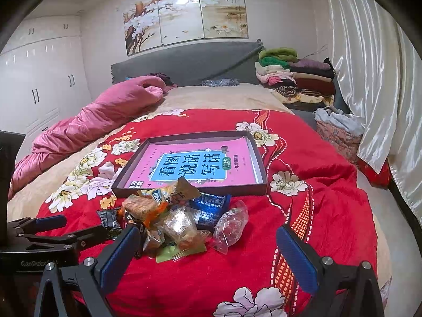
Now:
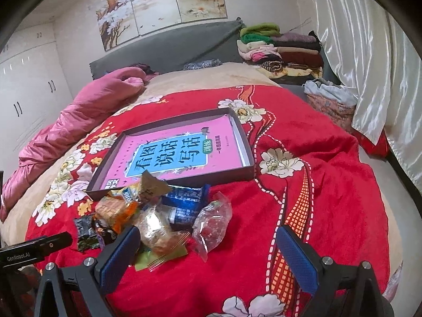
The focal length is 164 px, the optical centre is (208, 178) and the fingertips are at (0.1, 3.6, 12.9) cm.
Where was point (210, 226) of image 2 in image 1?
[231, 227]
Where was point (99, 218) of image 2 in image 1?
[127, 212]
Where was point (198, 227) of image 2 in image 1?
[221, 227]
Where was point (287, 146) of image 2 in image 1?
[294, 170]
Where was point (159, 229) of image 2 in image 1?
[188, 225]
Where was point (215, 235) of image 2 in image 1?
[234, 234]
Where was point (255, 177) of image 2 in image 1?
[267, 193]
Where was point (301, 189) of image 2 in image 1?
[303, 206]
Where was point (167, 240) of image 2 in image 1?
[193, 235]
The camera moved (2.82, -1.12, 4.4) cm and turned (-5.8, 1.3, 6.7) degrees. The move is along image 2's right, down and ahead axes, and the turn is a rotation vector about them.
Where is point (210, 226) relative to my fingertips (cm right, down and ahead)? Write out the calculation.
Match in image 1: (231, 227)
Lens distortion: small
Corrected for the turn = (231, 227) rotated by (5.8, -1.3, -6.7) degrees = (231, 207)
Disparity in x = 231 - 210 = 21 px
Pixels from centre = 231 - 208 = 23 px
Depth = (focal length × move right - pixels from centre × move ahead) / disparity = (164 × 2.82 - 23 × 4.4) / 21 = (462.48 - 101.2) / 21 = 361.28 / 21 = 17.2 cm
Right of the camera ≈ 0.2 cm
Down from the camera ≈ 5.2 cm
Offset = (right, down, depth) - fingertips = (0.2, 5.2, 17.2) - (0.1, 3.6, 12.9) = (0.1, 1.6, 4.3) cm
Between the fingers? no
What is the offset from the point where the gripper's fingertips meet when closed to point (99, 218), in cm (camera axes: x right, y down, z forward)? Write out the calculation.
Match in image 1: (127, 212)
Lens distortion: too large to triangulate
Estimated depth ≈ 20.0 cm
Right of the camera ≈ -16.4 cm
Down from the camera ≈ 5.9 cm
Offset = (right, down, depth) - fingertips = (-16.4, 5.9, 20.0) - (0.1, 3.6, 12.9) = (-16.5, 2.3, 7.1) cm
Between the fingers? no
